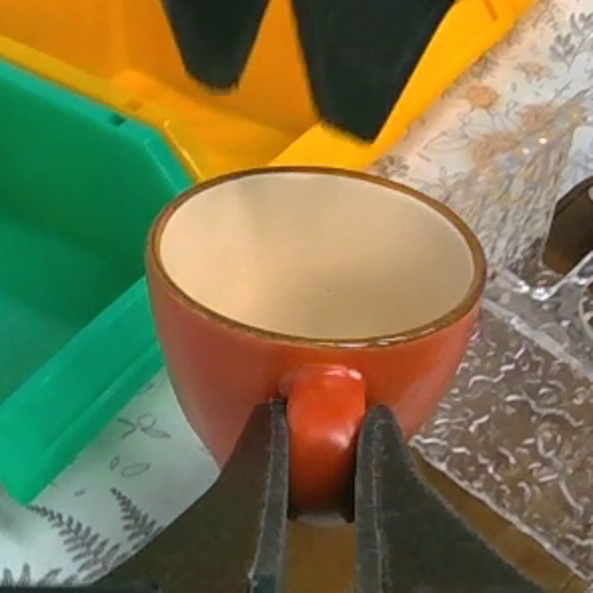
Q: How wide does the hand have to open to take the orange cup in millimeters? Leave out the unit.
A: 63
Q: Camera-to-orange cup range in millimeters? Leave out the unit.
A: 180
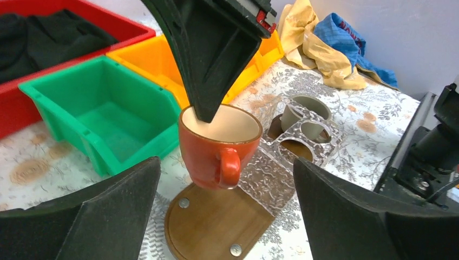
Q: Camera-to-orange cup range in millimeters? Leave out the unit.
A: 152
